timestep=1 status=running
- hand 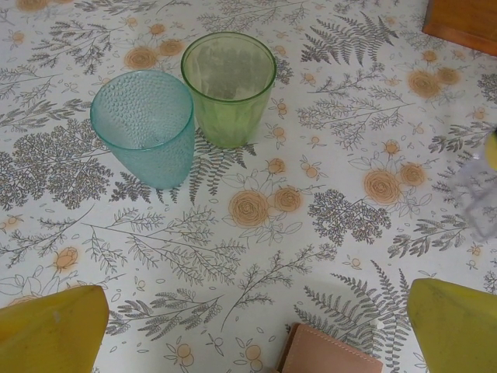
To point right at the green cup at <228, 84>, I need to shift twenty-six millimetres left and twenty-nine millimetres up.
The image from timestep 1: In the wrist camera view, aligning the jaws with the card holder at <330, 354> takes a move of sixty-one millimetres right and one hundred fifty-four millimetres down.
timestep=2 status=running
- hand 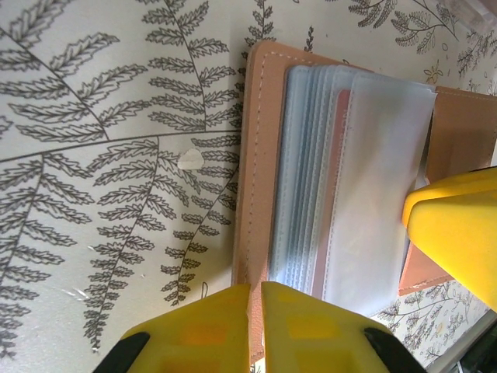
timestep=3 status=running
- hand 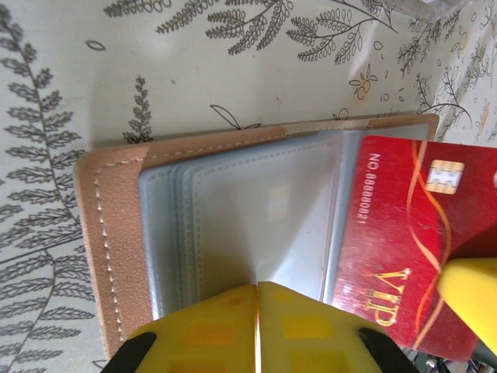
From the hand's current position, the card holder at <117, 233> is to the left.
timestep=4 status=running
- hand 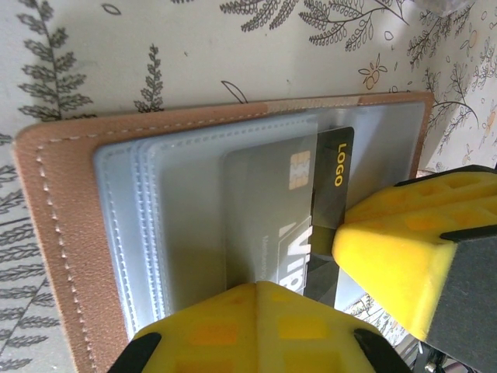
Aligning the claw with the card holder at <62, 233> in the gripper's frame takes forty-two millimetres left and thirty-five millimetres up.
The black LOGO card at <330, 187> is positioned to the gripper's right.
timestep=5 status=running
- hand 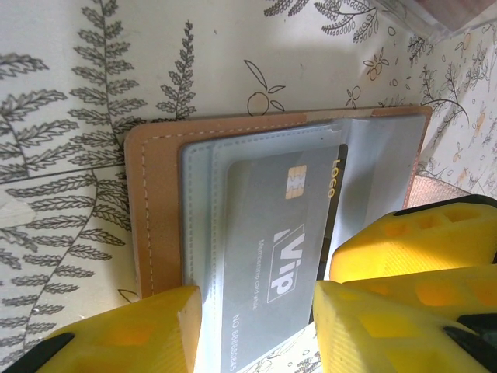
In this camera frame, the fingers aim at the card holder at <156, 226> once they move up.
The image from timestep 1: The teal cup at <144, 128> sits two hundred forty-six millimetres from the gripper's fingertips.
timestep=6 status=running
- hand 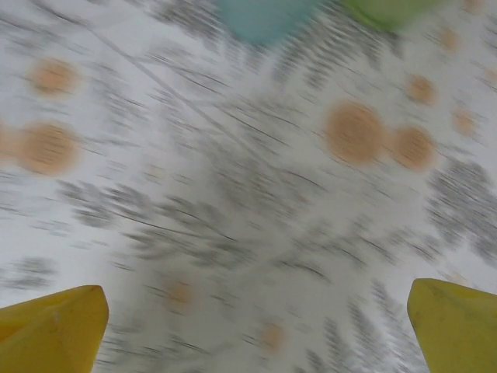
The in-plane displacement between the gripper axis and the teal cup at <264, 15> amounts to four millimetres right and eighty-three millimetres up.
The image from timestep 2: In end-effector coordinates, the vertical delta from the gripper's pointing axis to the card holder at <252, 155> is forty-two millimetres up.
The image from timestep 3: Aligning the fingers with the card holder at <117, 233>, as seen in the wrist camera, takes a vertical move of thirty-two millimetres up.
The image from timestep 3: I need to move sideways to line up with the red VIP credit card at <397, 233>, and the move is fifty-three millimetres right.
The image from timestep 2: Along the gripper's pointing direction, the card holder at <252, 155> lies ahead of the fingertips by eleven millimetres.
